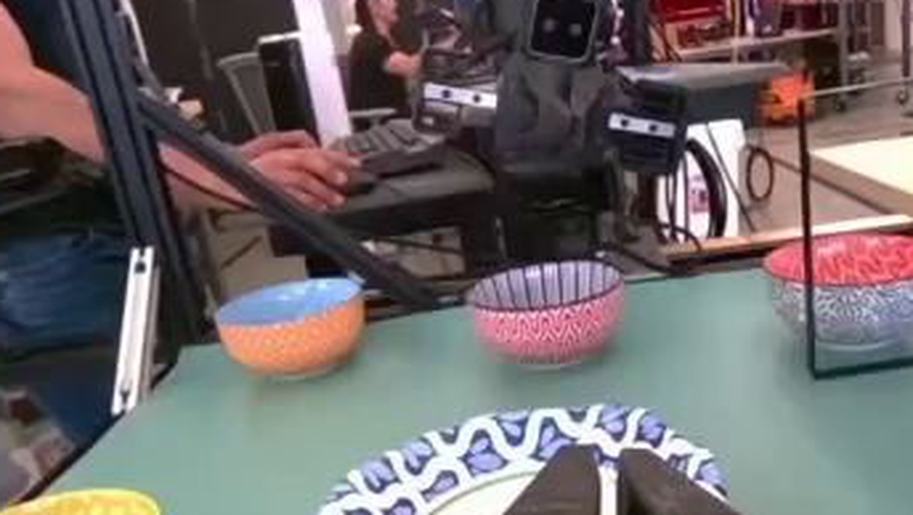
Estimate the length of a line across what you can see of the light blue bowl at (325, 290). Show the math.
True span: about 12.5 cm
Opposite edges: (215, 316), (358, 288)
Apparent span = sqrt((358 - 215)^2 + (316 - 288)^2) = 146 px
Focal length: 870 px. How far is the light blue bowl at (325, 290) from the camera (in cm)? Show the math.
Distance = focal length * true span / apparent span = 870 * 12.5 / 146 = 74.5 cm
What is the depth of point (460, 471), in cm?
48.2
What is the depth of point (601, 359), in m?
0.663
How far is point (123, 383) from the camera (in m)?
0.712
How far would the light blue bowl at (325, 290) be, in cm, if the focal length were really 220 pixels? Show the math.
Distance = focal length * true span / apparent span = 220 * 12.5 / 146 = 18.8 cm
